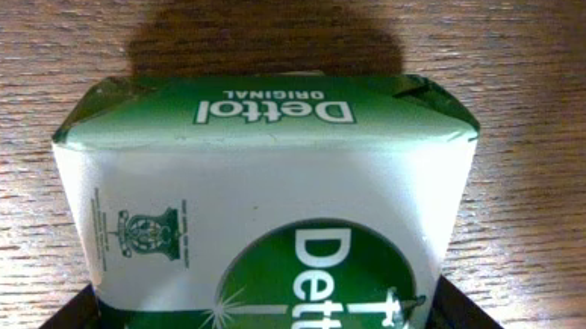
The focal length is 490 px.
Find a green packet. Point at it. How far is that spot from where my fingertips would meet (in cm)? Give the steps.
Where the fingertips would meet: pixel (268, 283), depth ≈ 9.5 cm
Green packet: pixel (265, 188), depth ≈ 6.3 cm
Forward = object depth - fingertip depth = 6.3 - 9.5 = -3.2 cm
Right of the fingertips ≈ 0.0 cm
Down from the fingertips ≈ -2.4 cm
Total distance = √(forward² + right² + down²) = √((-3.2)² + 0.0² + (-2.4)²) = 4.0 cm
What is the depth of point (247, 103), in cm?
6.8
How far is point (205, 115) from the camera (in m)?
0.06
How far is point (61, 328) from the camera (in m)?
0.07
